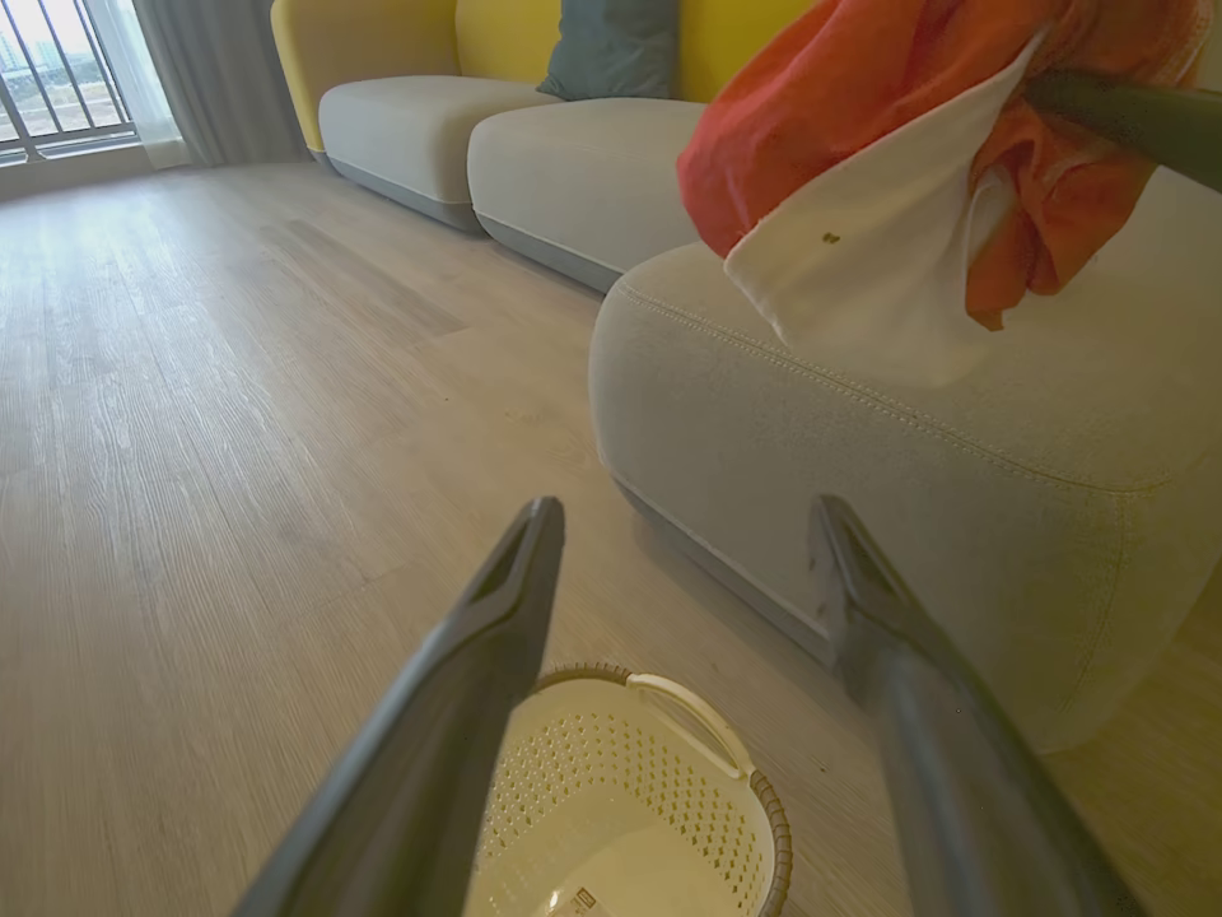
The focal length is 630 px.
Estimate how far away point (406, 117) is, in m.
1.706
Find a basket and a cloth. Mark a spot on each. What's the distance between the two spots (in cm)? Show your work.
Basket: at (637, 819), depth ~ 50.9 cm
Cloth: at (875, 116), depth ~ 18.9 cm
Difference in the image plane ~ 42.4 cm
Depth difference = 50.9 - 18.9 = 32.0 cm
Distance = sqrt(difference in the image plane**2 + depth difference**2) = sqrt(42.4**2 + 32.0**2) = 53.1 cm
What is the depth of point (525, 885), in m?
0.467
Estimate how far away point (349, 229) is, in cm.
187.8
